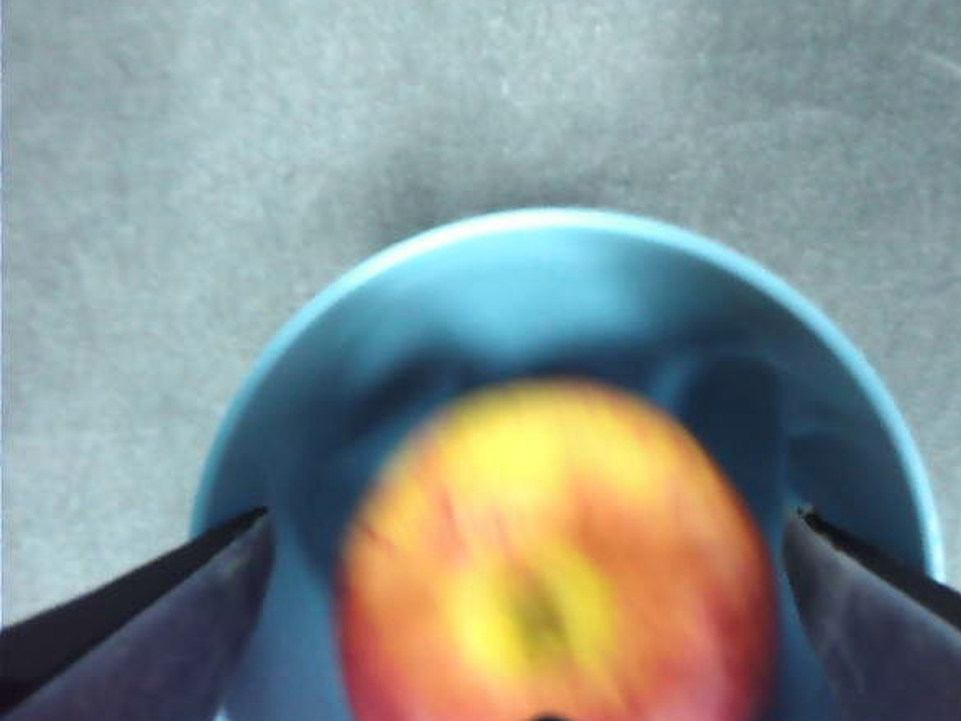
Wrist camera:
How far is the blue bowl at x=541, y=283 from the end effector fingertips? The blue bowl at x=541, y=283 is 4.5 centimetres away.
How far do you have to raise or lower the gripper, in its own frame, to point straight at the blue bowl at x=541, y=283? Move 4.0 centimetres up.
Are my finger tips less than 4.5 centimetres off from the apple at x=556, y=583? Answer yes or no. Yes.
